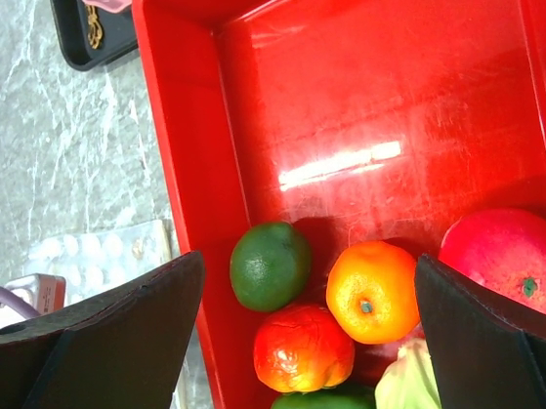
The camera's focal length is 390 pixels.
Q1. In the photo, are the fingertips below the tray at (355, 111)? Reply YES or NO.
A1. YES

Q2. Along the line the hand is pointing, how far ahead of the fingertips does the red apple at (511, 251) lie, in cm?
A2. roughly 3.8 centimetres

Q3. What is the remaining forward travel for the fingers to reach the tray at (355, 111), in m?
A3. roughly 0.183 metres

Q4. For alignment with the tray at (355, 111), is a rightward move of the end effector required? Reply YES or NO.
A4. YES

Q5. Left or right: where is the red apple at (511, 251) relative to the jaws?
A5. right

